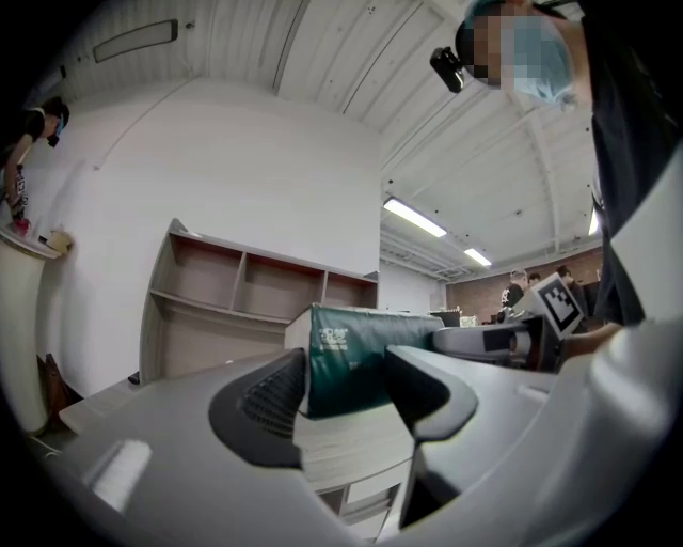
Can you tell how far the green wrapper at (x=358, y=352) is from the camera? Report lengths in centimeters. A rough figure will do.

roughly 9 cm

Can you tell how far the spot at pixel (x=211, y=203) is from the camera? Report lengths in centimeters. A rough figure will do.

roughly 58 cm

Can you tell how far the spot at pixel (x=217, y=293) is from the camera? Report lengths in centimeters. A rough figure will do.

roughly 54 cm

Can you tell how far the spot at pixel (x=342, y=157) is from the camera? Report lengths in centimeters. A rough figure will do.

roughly 100 cm

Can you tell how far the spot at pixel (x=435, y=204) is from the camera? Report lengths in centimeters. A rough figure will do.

roughly 215 cm

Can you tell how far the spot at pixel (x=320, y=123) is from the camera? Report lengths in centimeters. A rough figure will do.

roughly 101 cm

